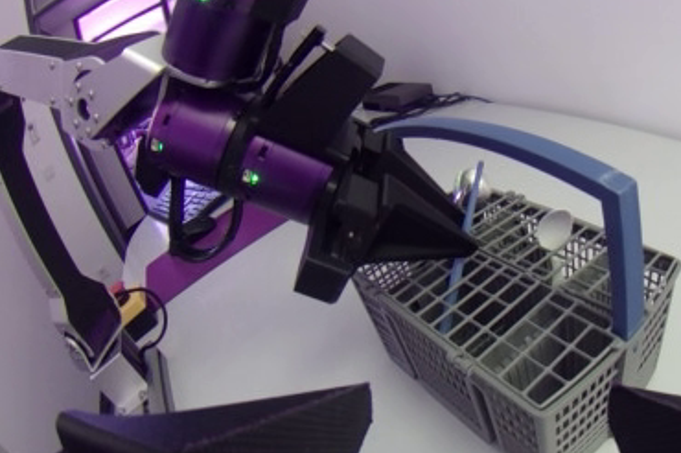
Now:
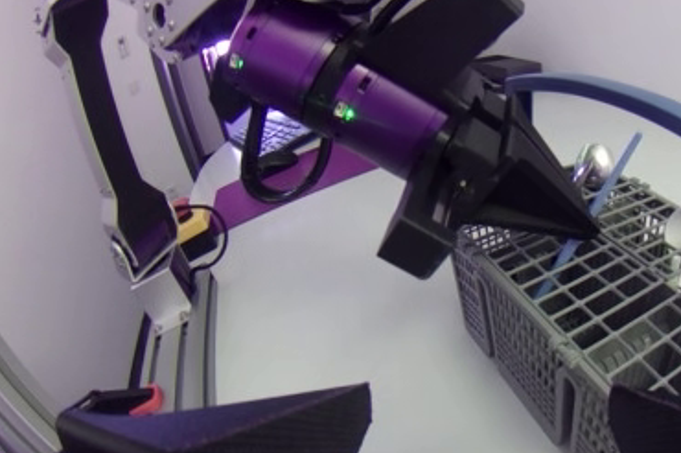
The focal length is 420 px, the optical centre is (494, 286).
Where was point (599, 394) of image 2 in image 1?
[499, 393]
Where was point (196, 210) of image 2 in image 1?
[132, 293]
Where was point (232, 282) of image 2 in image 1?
[179, 353]
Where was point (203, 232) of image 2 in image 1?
[142, 311]
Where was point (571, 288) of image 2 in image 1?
[460, 306]
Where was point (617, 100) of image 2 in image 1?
[466, 138]
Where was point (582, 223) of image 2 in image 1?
[462, 244]
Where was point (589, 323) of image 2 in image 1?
[479, 333]
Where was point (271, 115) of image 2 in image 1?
[186, 184]
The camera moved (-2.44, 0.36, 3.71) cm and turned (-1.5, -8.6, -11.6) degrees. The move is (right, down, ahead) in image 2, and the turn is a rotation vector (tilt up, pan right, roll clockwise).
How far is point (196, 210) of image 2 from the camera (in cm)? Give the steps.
Same point in image 1: (132, 293)
Lens distortion: too large to triangulate
Depth by eye ≈ 53.8 cm
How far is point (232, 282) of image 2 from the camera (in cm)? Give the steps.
Same point in image 1: (179, 353)
Lens distortion: too large to triangulate
Depth by eye ≈ 47.5 cm
